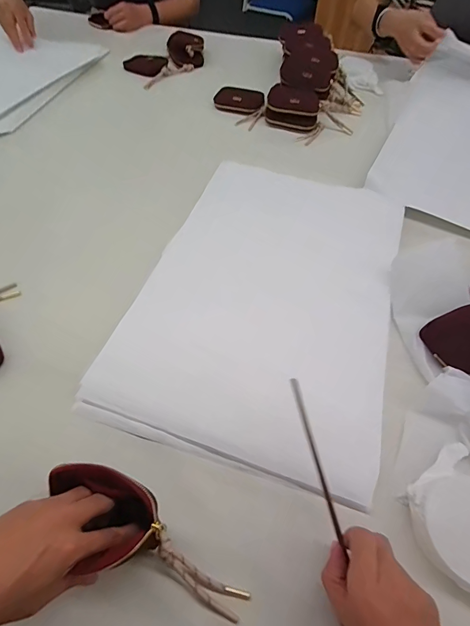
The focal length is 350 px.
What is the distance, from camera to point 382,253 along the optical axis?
0.652m

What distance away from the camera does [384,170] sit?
0.664m

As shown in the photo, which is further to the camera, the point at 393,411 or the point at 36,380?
the point at 36,380

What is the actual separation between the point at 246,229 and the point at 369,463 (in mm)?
468

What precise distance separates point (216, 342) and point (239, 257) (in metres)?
0.169

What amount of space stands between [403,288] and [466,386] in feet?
0.528

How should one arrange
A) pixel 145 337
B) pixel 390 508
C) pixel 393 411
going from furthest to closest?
pixel 145 337, pixel 393 411, pixel 390 508

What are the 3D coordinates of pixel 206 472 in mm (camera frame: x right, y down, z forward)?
(-34, 186, 404)

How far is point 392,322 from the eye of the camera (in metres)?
0.500

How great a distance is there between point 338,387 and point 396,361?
0.274ft

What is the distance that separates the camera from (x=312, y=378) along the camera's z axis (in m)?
0.491

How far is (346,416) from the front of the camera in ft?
1.457

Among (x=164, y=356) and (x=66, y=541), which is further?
(x=164, y=356)

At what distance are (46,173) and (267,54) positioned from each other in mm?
693

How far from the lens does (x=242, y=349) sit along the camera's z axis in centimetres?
53.0

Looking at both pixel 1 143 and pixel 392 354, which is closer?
pixel 392 354

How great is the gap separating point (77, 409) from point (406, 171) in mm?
684

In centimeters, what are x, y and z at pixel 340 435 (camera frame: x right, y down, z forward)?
(13.2, 15.2, 43.1)

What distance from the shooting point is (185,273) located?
54.2 cm

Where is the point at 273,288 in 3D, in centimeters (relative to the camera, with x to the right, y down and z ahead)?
(6.4, -4.2, 57.9)

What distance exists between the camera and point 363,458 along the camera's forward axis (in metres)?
0.403

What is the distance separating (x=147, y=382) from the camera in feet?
1.601

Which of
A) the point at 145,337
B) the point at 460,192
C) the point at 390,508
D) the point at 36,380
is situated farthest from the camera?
the point at 36,380
